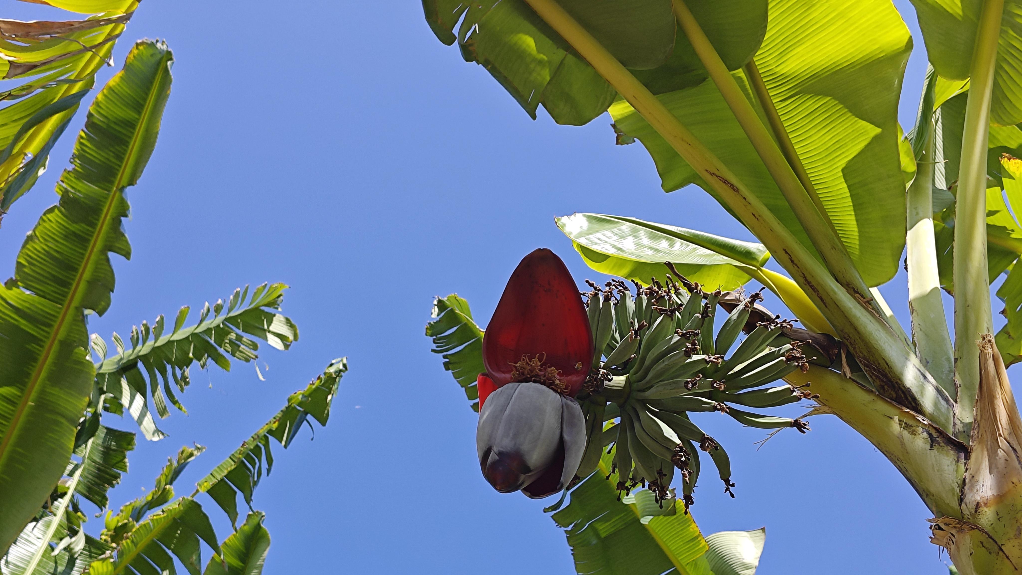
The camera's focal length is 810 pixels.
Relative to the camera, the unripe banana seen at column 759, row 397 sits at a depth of 1.111 m.
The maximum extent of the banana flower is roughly 0.309 m.
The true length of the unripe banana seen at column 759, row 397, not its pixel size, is 0.124 m.
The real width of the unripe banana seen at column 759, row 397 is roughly 0.025 m.
